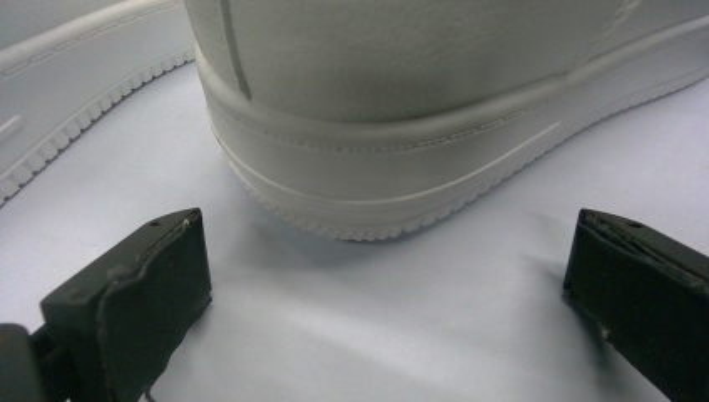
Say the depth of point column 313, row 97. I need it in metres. Approx. 0.067m.
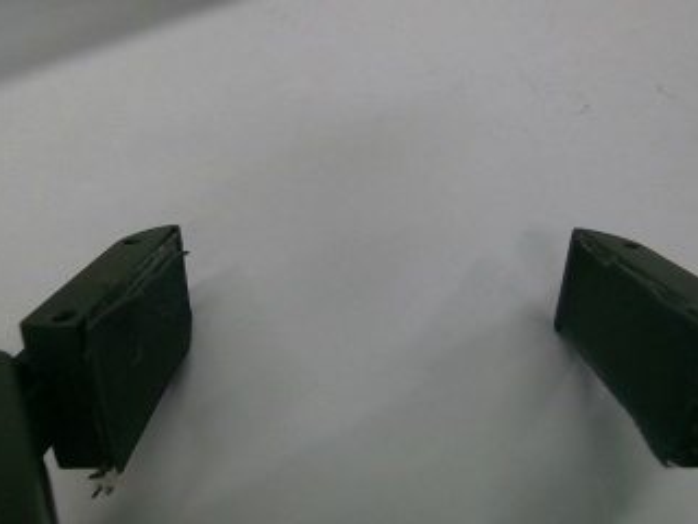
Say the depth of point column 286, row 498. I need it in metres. Approx. 0.089m.
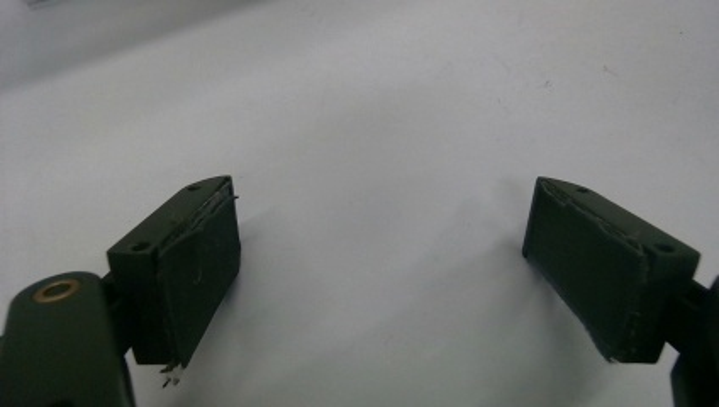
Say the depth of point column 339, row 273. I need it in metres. Approx. 0.101m.
